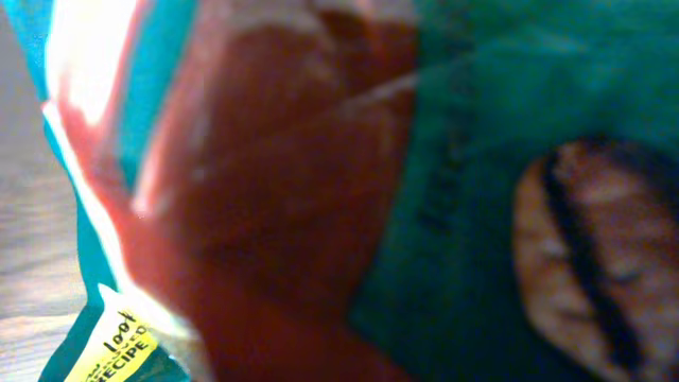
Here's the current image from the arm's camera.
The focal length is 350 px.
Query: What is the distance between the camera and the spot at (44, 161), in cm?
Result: 21.8 cm from the camera.
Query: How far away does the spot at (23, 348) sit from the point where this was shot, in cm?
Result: 24.0 cm.
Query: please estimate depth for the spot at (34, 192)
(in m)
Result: Somewhere near 0.222 m.
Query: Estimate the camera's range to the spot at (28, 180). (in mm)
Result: Roughly 221 mm.
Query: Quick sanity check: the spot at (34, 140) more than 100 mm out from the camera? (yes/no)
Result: yes
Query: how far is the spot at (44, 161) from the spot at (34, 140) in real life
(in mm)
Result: I'd say 14 mm.
